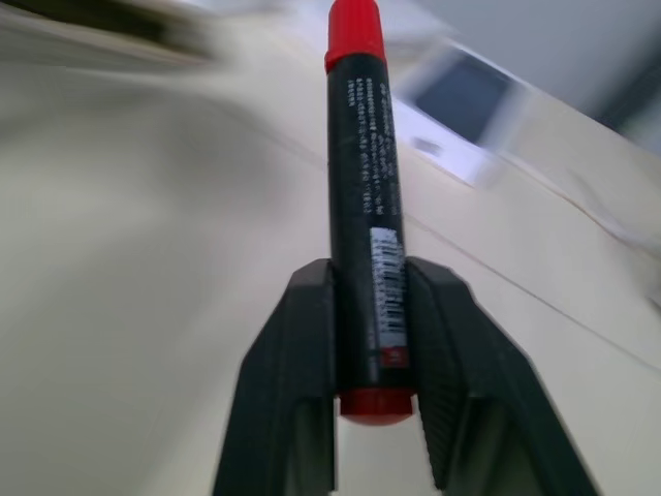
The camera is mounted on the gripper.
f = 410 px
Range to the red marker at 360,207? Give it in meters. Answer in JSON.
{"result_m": 0.091}

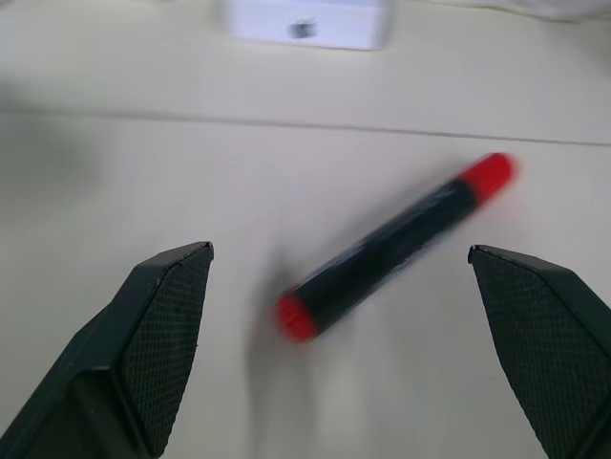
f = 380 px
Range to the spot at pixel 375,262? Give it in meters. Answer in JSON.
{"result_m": 0.138}

